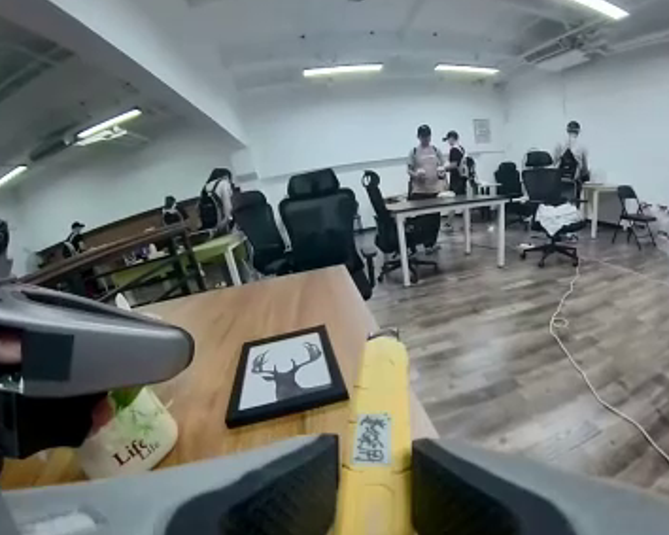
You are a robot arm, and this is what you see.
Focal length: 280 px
Question: What distance is the knife near (375, 452) from the camera at? Report lengths in meters. Return JSON.
Answer: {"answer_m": 0.10}

Question: Which is more close to camera, pixel (592, 120) or pixel (516, 320)? Return JSON.
Answer: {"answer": "pixel (516, 320)"}

Question: Between pixel (598, 420) and pixel (290, 167), what's closest to the camera? Return JSON.
Answer: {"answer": "pixel (598, 420)"}

Question: Is pixel (214, 271) nearer to the camera than pixel (284, 331), or the other way round? Return JSON.
Answer: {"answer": "pixel (284, 331)"}

Question: Find the distance between pixel (490, 335) and the camera. Report lengths in meters. Return JSON.
Answer: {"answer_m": 1.66}

